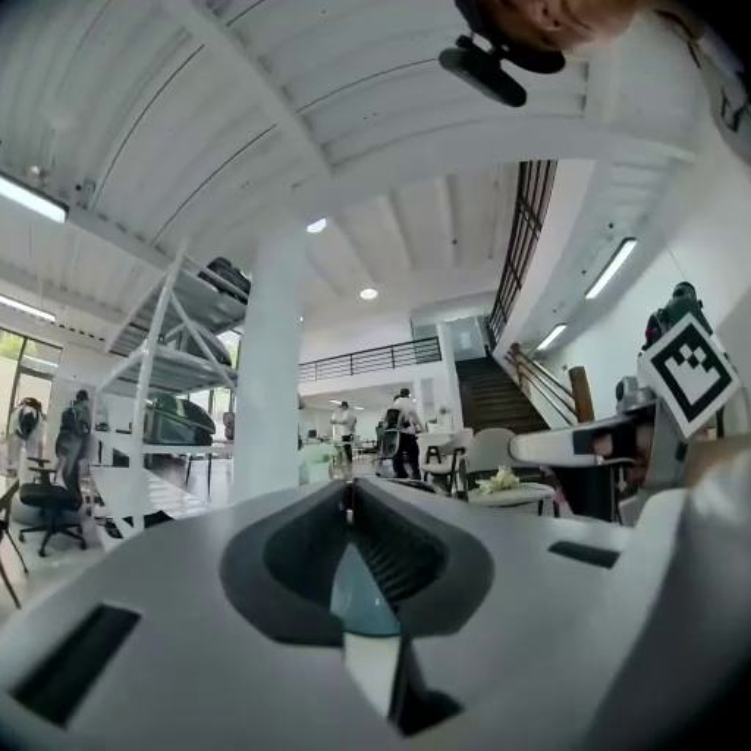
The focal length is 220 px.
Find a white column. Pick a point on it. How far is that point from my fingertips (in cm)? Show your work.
Where the fingertips would meet: at (362, 473), depth ≈ 11.0 cm
White column: at (267, 389), depth ≈ 100.3 cm
Ahead = object depth - fingertip depth = 100.3 - 11.0 = 89.3 cm
Right of the fingertips ≈ -38.2 cm
Down from the fingertips ≈ 3.1 cm
Distance = √(ahead² + right² + down²) = √(89.3² + (-38.2)² + 3.1²) = 97.2 cm
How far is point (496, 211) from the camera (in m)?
4.453
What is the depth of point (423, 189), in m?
4.187
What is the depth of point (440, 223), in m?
5.099
